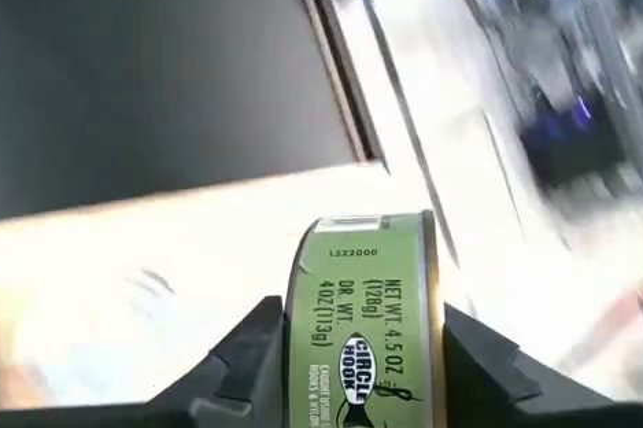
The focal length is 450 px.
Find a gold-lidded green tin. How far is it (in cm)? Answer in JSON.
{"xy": [365, 305], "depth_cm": 8.7}
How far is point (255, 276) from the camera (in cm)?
37.8
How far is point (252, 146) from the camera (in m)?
0.47
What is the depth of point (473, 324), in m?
0.09
